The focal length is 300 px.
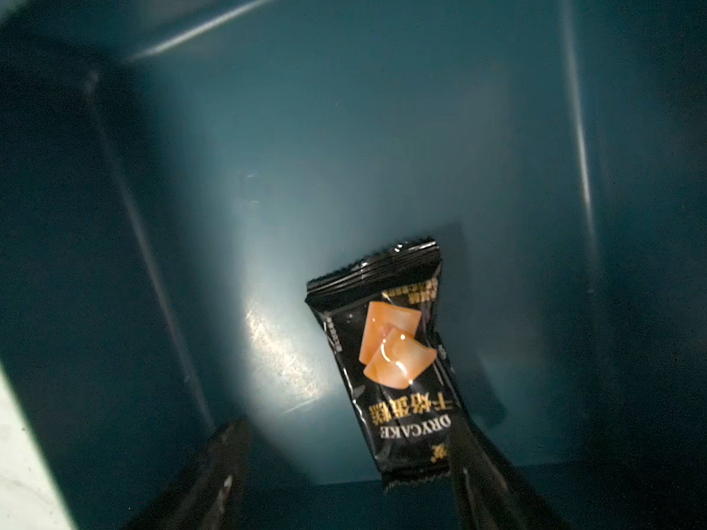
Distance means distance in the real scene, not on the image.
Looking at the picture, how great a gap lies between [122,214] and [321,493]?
0.151 metres

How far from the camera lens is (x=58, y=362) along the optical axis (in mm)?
99

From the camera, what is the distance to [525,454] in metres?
0.126

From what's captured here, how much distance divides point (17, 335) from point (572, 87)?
0.197 meters

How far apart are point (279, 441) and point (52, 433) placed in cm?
8.4

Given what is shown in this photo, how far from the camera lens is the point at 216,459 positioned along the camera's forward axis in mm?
74

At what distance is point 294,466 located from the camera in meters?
0.144

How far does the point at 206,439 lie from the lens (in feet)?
0.490

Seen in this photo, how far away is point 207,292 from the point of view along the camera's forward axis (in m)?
0.137

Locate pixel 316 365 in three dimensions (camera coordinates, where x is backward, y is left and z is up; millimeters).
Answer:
(-134, 17, -42)

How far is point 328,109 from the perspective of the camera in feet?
0.383

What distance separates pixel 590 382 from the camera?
0.387 ft

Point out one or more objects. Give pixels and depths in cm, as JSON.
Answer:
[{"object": "black packet", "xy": [393, 363], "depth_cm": 11.1}, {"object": "drawer", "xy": [294, 138], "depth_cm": 12.1}]

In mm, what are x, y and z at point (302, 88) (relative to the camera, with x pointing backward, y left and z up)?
(-117, 20, 65)

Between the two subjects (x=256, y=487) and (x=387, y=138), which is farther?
(x=256, y=487)

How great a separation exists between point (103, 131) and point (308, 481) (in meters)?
0.177
